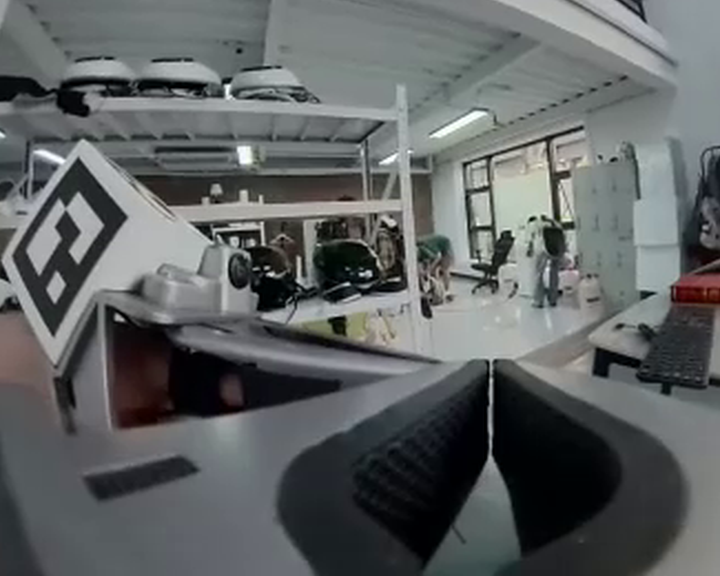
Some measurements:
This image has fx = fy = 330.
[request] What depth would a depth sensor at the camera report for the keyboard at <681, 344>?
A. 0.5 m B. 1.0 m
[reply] A.
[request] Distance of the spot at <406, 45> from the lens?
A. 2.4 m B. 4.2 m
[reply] A.
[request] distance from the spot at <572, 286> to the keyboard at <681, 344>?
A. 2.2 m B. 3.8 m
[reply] B.
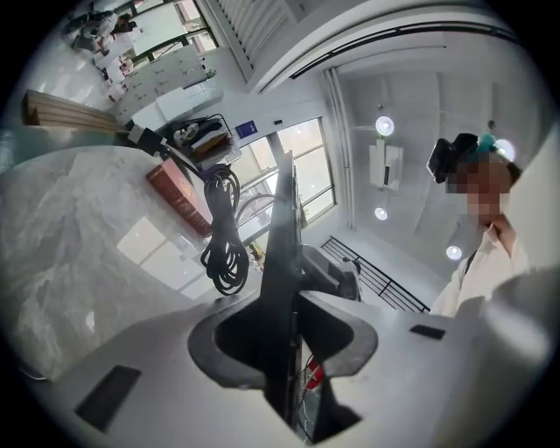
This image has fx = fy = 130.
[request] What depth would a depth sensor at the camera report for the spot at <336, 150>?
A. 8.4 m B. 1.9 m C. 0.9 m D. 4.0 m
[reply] D.
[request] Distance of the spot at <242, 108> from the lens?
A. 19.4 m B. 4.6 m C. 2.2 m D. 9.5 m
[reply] C.
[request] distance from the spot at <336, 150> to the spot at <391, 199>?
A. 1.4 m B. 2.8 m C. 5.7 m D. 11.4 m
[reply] B.
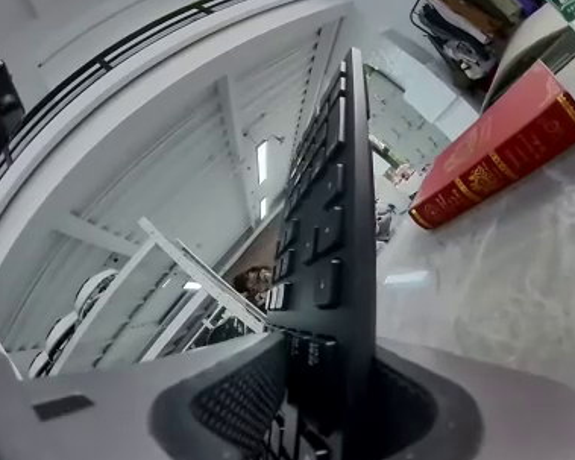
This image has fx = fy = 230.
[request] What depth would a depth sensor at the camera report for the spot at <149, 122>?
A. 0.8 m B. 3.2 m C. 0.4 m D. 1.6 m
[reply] D.
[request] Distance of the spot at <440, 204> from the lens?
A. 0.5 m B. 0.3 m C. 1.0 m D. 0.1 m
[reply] B.
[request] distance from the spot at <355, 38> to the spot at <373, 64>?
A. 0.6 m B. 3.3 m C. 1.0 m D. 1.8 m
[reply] A.
